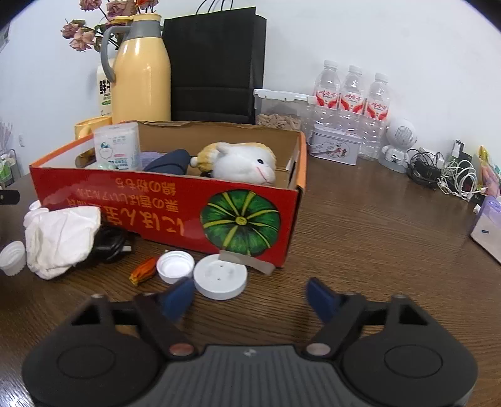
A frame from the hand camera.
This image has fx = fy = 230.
Input: Is the breadth of the white round disc @ (218,279) smaller than 1 in?
Output: No.
Input: I'd like the distance from the camera to the white round disc @ (218,279). Round it.
Output: 7 in.
